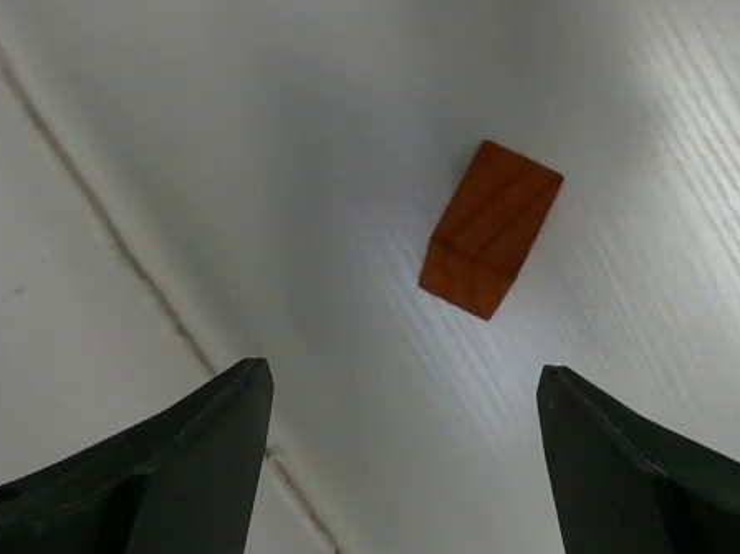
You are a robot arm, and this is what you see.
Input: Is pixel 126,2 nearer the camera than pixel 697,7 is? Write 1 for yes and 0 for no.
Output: 0
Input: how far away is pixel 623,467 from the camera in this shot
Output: 8.7 cm
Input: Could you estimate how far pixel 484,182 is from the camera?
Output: 20.6 cm
